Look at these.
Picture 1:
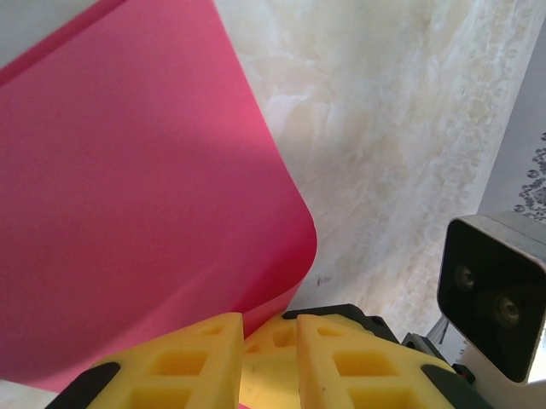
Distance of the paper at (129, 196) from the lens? That's 85 millimetres.
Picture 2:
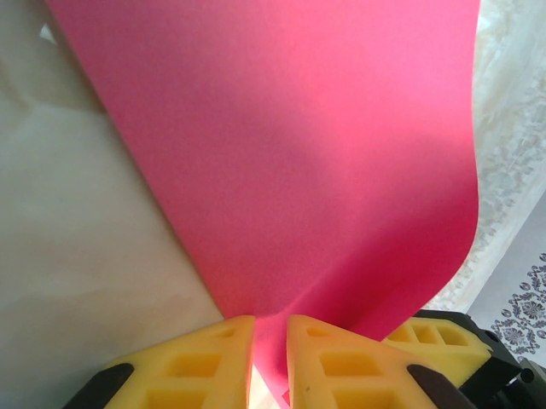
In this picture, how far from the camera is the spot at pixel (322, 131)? Its depth is about 71 millimetres.
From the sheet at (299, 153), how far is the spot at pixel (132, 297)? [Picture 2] About 43 millimetres apart.
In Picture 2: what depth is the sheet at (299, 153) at It's about 70 millimetres away.
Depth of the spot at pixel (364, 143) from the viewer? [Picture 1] Roughly 175 millimetres.
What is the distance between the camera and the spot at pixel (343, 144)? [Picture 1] Close to 159 millimetres.
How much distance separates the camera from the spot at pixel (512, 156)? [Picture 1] Maybe 545 millimetres.
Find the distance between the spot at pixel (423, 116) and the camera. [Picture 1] Estimated at 226 millimetres.
